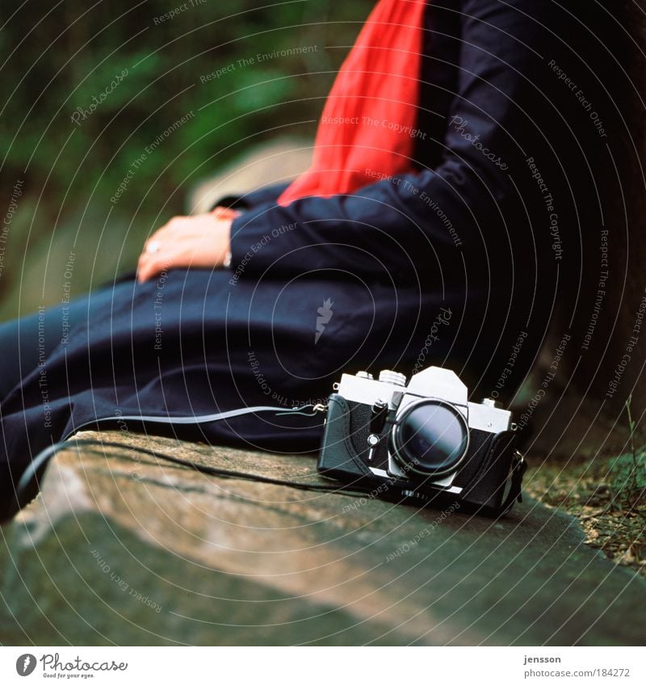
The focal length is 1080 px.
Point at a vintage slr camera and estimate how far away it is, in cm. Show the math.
Pixel: (421, 441)
Edge pixels: (326, 415), (523, 469)
Size in pixels = √((523 - 326)² + (469 - 415)²) = 204 px
Real size ≈ 14.3 cm
Depth = focal length · real size / size in pixels = 1080 · 14.3 / 204 = 75.7 cm
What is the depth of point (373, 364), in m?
0.818
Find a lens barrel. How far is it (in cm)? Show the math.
Pixel: (429, 437)
Edge pixels: (400, 466), (459, 410)
Size in pixels = √((459 - 400)² + (466 - 410)²) = 81 px
Real size ≈ 5.6 cm
Depth = focal length · real size / size in pixels = 1080 · 5.6 / 81 = 74.7 cm
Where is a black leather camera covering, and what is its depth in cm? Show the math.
Pixel: (473, 476)
Edge pixels: (323, 437), (520, 481)
Size in pixels = √((520 - 323)² + (481 - 437)²) = 202 px
Real size ≈ 14.4 cm
Depth = focal length · real size / size in pixels = 1080 · 14.4 / 202 = 77.0 cm
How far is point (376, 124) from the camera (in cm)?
81.6
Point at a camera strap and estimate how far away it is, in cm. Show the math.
Pixel: (157, 420)
Edge pixels: (21, 476), (321, 403)
Size in pixels = √((321 - 21)² + (476 - 403)²) = 309 px
Real size ≈ 22.0 cm
Depth = focal length · real size / size in pixels = 1080 · 22.0 / 309 = 76.9 cm
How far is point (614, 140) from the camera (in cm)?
88.9
